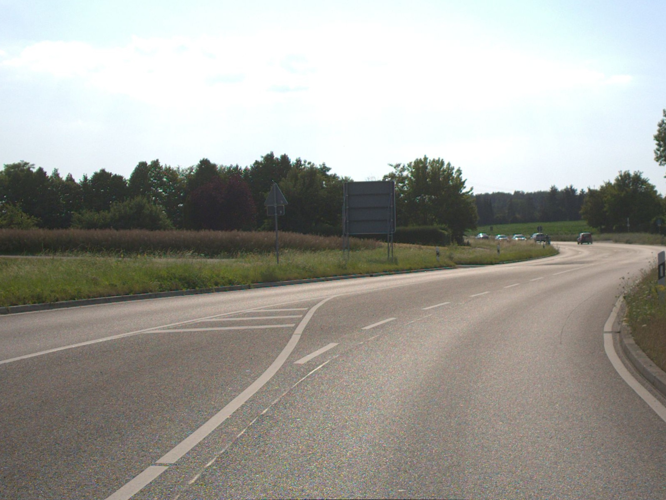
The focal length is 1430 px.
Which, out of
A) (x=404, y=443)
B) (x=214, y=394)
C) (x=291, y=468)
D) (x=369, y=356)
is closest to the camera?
(x=291, y=468)

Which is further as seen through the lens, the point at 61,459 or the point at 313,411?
the point at 313,411

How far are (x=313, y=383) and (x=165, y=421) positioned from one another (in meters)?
3.11

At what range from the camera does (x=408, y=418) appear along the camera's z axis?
11.7 meters

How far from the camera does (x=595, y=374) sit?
1539cm

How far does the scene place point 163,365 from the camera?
629 inches

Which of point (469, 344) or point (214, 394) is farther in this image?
point (469, 344)

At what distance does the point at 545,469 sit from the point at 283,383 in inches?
209

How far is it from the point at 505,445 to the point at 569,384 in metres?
4.34

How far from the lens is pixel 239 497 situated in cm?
826

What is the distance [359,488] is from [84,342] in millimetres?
11250

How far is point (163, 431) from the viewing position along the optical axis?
10686 mm

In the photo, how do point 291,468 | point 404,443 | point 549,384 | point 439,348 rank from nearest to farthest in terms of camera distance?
point 291,468 → point 404,443 → point 549,384 → point 439,348

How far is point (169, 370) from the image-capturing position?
1538 centimetres

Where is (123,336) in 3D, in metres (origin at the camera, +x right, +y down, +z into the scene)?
(-2.96, 1.21, 20.18)

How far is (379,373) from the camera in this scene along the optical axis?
15351 millimetres

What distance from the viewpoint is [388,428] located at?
1114cm

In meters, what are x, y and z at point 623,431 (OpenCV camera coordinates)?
(2.25, 1.39, 11.04)

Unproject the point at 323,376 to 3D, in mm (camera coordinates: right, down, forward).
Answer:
(-101, 1332, 15190)

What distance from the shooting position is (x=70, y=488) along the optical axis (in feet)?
27.6

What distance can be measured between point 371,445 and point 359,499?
1997 mm

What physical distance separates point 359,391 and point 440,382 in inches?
49.1

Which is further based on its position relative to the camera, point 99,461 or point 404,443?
point 404,443
